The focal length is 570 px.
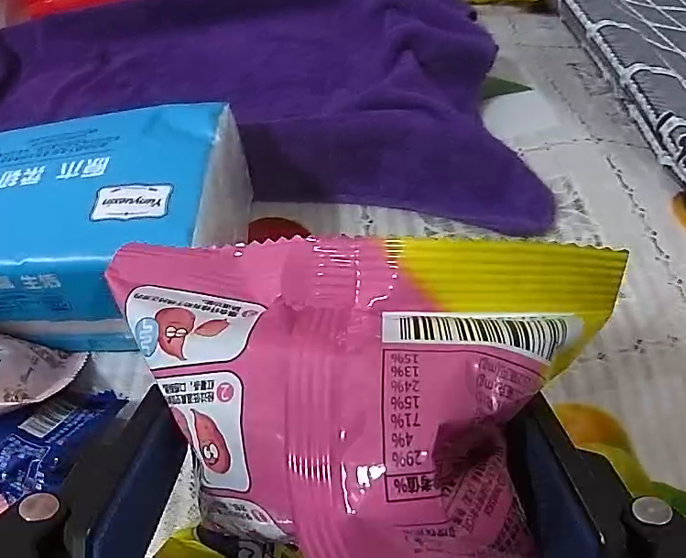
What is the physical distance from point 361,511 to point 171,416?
40 mm

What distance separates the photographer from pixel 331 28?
0.35 meters

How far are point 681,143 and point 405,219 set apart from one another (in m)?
0.14

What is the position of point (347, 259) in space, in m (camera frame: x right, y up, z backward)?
(0.001, 0.004, -0.105)

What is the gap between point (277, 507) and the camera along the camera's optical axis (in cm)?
8.7

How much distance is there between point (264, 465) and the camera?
8.6 cm

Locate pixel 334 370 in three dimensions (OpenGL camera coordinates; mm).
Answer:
(-1, -14, -88)

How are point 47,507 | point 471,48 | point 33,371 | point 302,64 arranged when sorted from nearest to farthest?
1. point 47,507
2. point 33,371
3. point 471,48
4. point 302,64

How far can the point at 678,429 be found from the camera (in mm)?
163

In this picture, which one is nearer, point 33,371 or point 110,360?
point 33,371

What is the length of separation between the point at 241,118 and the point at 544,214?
0.16 m

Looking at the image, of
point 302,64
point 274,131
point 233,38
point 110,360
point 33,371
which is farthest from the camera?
point 233,38

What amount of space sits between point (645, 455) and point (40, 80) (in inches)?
17.37

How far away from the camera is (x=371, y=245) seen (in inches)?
4.17

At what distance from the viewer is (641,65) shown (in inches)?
9.96

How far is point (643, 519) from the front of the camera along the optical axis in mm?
69

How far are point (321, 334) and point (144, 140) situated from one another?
134 millimetres

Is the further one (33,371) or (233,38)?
(233,38)

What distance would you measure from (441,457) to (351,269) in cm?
3.8

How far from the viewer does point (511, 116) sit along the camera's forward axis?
281 millimetres

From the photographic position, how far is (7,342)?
180 mm

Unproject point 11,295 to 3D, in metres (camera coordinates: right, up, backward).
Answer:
(-0.116, -0.007, -0.173)
